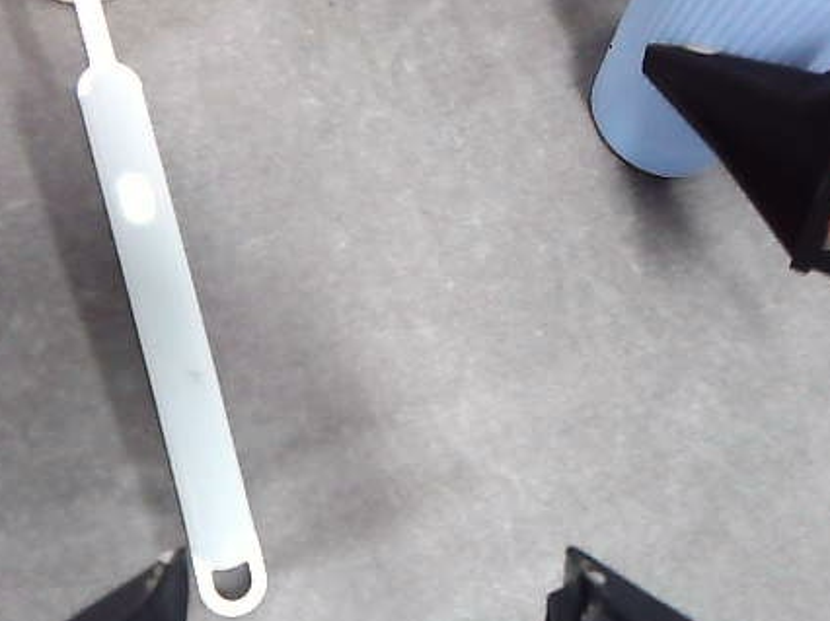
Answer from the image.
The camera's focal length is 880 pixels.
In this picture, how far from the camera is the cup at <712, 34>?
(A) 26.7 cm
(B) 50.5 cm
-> (A) 26.7 cm
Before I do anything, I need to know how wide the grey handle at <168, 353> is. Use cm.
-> 1.8 cm
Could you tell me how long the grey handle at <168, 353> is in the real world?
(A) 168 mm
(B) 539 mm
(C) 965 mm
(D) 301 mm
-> (A) 168 mm
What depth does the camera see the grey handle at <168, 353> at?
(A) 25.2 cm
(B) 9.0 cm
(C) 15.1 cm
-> (A) 25.2 cm
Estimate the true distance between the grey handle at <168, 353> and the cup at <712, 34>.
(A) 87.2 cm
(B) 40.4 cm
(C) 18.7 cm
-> (C) 18.7 cm
